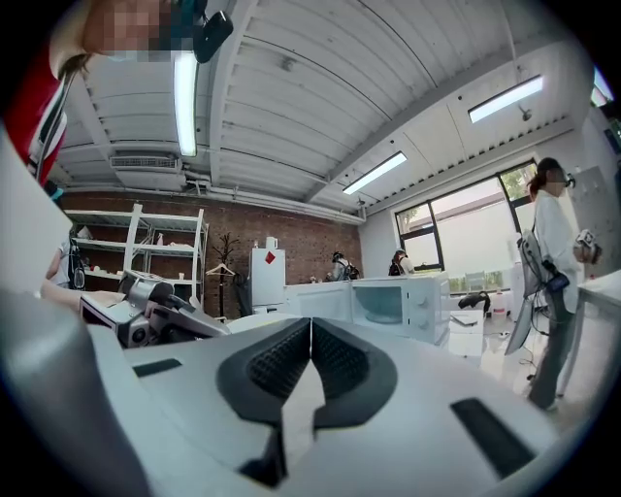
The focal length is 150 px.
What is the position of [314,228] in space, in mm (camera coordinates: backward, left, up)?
(-3127, -107, 371)

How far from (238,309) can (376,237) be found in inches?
128.41

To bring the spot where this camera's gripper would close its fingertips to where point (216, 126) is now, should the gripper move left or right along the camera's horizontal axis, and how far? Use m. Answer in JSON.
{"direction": "left", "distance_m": 0.941}

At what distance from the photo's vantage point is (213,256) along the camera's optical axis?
2046mm

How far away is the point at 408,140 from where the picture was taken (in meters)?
1.49

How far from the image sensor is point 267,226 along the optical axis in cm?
260.5

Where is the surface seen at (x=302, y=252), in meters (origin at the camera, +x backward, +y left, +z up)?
(-2.848, 0.150, -0.139)

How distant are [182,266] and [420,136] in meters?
3.82

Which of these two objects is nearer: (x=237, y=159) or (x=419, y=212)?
(x=237, y=159)

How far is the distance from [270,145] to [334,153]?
882 millimetres

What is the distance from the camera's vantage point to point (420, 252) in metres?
2.58

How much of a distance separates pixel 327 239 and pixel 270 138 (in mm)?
2249

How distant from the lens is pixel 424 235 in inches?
99.69

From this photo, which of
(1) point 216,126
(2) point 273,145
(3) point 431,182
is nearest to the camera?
(1) point 216,126

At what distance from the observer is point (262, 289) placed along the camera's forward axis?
1792mm

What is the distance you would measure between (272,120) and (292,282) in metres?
2.45

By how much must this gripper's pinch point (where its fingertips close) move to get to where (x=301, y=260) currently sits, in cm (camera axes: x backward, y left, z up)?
(-269.7, 16.0, -23.4)

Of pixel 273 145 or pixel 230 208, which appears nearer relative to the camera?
pixel 273 145

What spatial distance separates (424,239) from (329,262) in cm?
205.9

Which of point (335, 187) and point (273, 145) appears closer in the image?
point (273, 145)

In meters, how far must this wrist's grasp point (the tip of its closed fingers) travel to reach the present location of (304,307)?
0.50

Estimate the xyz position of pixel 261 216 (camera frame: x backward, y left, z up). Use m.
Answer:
(-2.591, 0.892, 0.532)

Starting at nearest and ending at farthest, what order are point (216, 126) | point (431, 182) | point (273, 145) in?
1. point (216, 126)
2. point (273, 145)
3. point (431, 182)

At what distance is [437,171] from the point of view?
198.4 centimetres

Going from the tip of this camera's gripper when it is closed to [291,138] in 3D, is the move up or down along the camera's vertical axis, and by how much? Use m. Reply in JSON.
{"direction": "up", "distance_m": 1.392}

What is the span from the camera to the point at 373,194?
2.90 metres

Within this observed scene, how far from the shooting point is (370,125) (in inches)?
54.22
